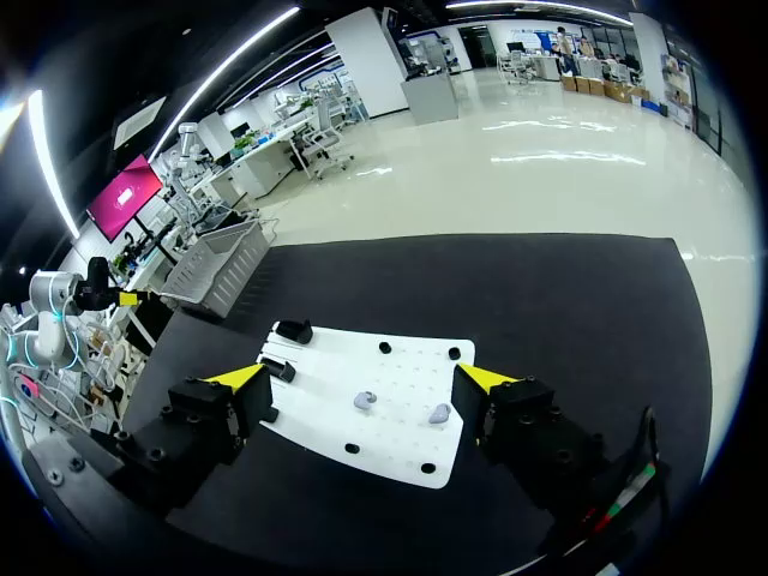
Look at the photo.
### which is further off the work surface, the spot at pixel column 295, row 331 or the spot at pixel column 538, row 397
spot at pixel column 538, row 397

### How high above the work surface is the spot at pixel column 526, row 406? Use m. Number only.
0.165

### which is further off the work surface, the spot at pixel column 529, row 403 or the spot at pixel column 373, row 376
spot at pixel column 529, row 403

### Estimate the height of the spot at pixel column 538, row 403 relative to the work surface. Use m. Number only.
0.163

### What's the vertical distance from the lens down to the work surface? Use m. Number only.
0.259

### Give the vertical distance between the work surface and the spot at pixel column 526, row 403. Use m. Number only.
0.166

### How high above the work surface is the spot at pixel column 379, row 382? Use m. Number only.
0.000

